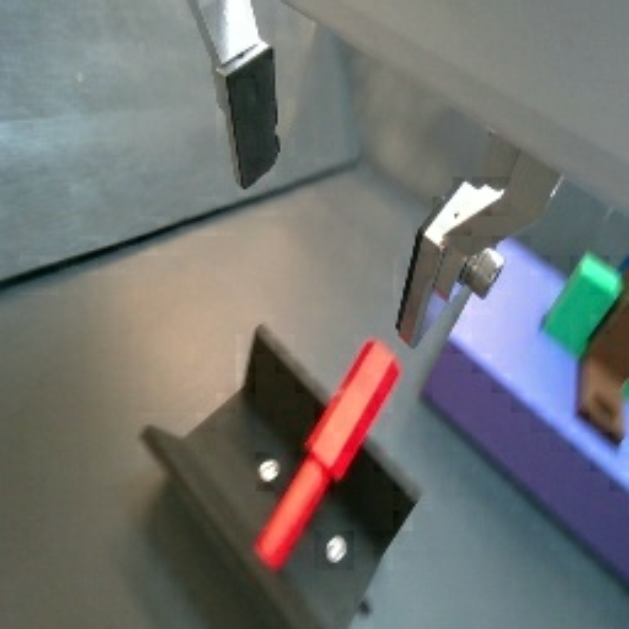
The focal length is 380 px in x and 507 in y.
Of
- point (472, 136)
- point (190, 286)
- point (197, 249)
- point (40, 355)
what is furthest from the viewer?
point (472, 136)

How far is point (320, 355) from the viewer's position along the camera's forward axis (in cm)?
32.1

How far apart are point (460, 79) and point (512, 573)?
271 millimetres

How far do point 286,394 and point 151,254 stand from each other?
0.170 m

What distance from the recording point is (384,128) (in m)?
0.592

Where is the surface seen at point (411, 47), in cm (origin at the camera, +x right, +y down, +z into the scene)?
(1.8, -3.4, 6.5)

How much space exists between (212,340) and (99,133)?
0.161 metres

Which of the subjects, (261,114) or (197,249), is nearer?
(261,114)

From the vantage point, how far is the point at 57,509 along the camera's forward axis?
0.190 meters

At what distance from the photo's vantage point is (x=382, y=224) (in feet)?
1.677

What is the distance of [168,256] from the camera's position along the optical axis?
1.095 ft

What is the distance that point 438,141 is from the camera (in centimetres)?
55.7

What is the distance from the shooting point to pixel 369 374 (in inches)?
7.93

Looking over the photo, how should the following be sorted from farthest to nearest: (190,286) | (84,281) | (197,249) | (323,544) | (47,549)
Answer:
(197,249) → (190,286) → (84,281) → (323,544) → (47,549)

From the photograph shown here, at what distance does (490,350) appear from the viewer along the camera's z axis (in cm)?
30.2

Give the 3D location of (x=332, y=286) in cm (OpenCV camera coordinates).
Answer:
(2.6, -2.1, 38.7)

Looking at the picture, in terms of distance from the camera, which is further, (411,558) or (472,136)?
(472,136)

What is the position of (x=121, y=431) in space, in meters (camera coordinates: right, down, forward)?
(-0.110, 0.052, 0.226)

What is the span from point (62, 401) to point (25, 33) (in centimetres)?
21.0

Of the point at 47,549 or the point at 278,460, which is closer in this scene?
the point at 47,549

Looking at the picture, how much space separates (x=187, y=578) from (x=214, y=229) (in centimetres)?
25.2

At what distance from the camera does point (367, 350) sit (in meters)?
0.208

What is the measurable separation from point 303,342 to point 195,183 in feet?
0.542
